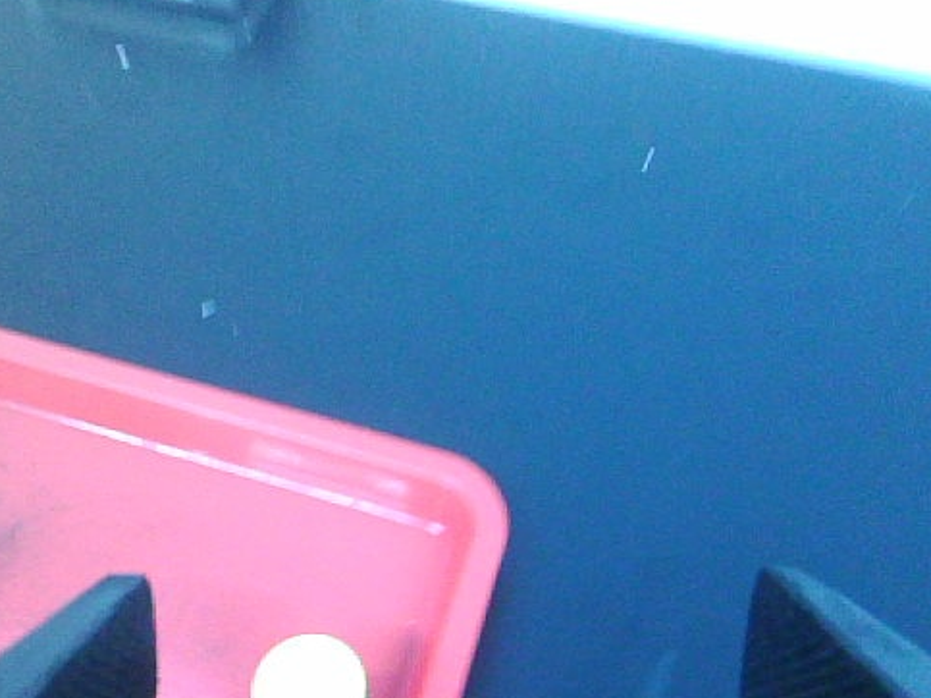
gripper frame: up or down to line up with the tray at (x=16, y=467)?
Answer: For pointing at the tray at (x=16, y=467), the required vertical shift in gripper coordinates is down.
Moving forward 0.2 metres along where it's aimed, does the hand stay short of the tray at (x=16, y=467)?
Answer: yep
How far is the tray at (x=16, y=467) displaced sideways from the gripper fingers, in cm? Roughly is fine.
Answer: 21 centimetres left to line up with the tray at (x=16, y=467).
